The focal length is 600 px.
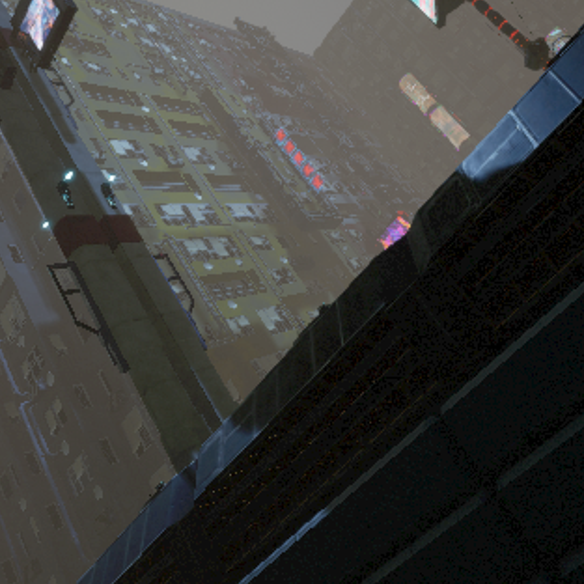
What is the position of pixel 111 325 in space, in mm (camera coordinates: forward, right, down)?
(15953, -4405, 667)

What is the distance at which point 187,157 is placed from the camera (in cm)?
4360

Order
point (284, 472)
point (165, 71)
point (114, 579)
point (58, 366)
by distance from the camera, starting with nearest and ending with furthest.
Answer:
point (284, 472) < point (114, 579) < point (58, 366) < point (165, 71)

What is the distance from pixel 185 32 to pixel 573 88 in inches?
2370

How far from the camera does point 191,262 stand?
122 feet

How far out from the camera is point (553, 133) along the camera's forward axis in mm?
6100

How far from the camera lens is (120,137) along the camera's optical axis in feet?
135

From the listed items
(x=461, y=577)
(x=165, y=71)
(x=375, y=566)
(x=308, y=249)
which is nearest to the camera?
(x=461, y=577)

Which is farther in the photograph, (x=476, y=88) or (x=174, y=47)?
(x=476, y=88)

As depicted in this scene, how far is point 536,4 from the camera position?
56740mm

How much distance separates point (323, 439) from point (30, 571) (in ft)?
98.2

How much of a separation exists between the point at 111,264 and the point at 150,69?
3817cm

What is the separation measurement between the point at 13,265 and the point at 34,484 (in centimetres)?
1108

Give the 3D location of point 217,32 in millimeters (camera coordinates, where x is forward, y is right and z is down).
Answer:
(64675, -8368, -29279)

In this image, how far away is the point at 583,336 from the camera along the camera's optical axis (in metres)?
5.75

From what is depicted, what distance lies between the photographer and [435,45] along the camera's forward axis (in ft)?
216

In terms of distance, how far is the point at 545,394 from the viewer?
6.08 metres

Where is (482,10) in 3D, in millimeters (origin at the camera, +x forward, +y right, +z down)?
(16791, 5871, -8741)

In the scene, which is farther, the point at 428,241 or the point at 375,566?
the point at 375,566

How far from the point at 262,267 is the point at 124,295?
24.5 meters

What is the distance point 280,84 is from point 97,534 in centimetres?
4929

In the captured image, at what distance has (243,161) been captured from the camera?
4868 cm

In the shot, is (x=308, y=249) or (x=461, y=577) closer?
(x=461, y=577)
